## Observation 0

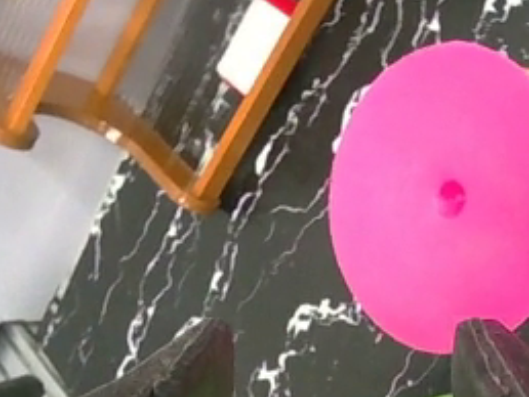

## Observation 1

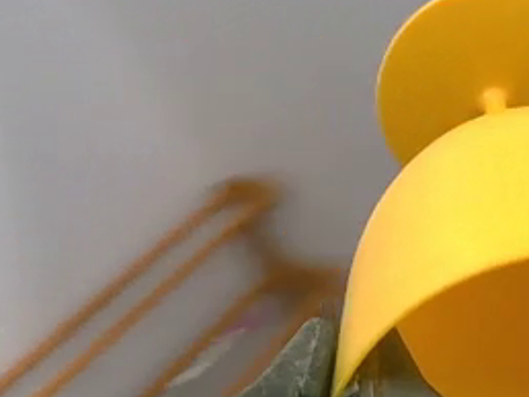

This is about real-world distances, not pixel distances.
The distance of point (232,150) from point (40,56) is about 25 cm.
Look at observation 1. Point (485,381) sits 17 cm from the camera.
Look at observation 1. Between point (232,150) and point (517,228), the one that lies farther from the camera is point (232,150).
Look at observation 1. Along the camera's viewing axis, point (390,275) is 13 cm out.
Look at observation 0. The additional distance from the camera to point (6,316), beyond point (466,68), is 63 cm.
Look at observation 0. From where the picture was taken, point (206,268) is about 64 cm away.
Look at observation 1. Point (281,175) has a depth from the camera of 100 cm.
